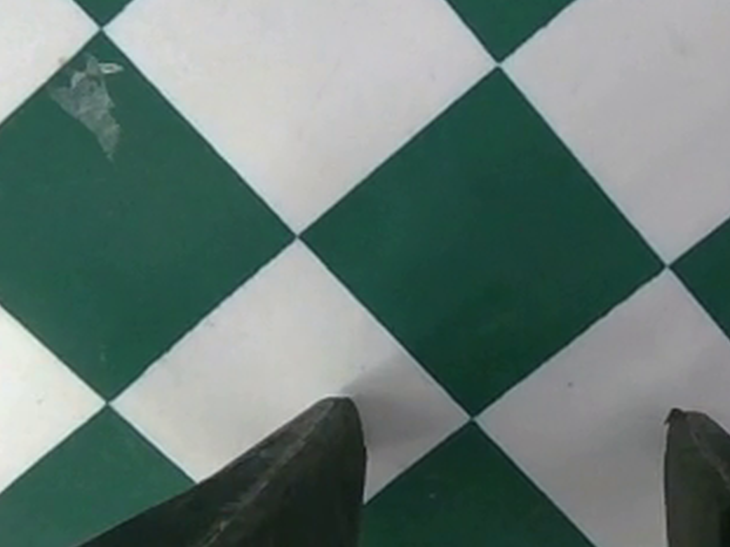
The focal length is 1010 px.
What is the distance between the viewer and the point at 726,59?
5.08 inches

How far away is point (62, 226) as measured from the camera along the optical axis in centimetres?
14.8

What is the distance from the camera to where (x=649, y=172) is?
0.442 ft

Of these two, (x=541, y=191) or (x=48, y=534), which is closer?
(x=541, y=191)

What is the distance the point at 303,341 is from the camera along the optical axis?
148mm

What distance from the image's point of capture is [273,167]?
142 mm

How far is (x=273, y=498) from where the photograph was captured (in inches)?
4.15

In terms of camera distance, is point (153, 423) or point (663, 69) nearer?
point (663, 69)

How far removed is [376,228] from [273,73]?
25mm

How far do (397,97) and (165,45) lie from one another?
31 millimetres

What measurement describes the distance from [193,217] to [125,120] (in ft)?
0.050

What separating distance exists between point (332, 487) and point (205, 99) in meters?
0.054

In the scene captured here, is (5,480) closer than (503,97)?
No

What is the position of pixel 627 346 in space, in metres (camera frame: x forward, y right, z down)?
(0.142, 0.038, 0.011)

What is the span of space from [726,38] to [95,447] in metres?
0.108

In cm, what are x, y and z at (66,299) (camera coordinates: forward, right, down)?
(15.1, -4.1, 0.4)

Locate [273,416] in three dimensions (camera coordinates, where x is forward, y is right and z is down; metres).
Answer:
(0.152, -0.013, 0.021)

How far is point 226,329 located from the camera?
14.9cm

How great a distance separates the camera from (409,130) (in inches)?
5.42

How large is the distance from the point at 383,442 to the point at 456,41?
0.194 feet

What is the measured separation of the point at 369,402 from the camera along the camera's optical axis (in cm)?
15.0
